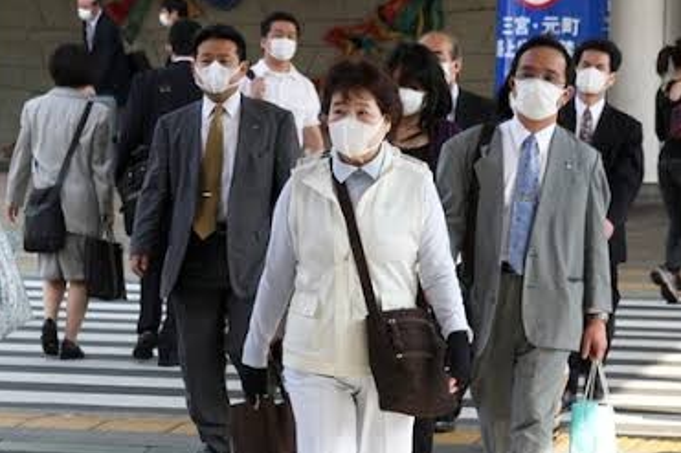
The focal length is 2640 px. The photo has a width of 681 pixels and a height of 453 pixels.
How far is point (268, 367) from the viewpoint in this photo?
319 inches

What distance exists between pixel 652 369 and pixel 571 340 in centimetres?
645

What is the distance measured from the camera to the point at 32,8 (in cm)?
3371

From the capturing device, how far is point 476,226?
30.3 ft

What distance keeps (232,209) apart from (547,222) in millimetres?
2027

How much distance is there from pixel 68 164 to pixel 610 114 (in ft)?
10.7

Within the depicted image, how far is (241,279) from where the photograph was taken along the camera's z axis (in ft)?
35.0

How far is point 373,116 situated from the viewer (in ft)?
25.1

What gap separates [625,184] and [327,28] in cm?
2115

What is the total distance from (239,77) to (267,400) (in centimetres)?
319

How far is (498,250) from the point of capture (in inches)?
360

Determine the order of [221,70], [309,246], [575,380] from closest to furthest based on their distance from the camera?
[309,246] → [221,70] → [575,380]

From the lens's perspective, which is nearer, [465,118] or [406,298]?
[406,298]

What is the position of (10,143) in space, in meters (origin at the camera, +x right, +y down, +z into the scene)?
(-4.17, -1.04, 33.21)

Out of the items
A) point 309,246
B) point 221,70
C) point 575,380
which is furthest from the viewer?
point 575,380

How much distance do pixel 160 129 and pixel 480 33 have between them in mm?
22749

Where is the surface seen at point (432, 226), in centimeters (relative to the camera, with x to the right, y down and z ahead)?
(27, 0, 770)

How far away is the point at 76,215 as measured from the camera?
47.5ft

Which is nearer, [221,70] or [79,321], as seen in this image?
[221,70]

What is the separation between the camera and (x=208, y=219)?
35.6 ft

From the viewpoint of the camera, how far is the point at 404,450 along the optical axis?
766 centimetres

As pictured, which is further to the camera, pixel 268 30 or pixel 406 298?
pixel 268 30

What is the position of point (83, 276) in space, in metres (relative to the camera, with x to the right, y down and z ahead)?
(-1.42, 0.27, 14.56)
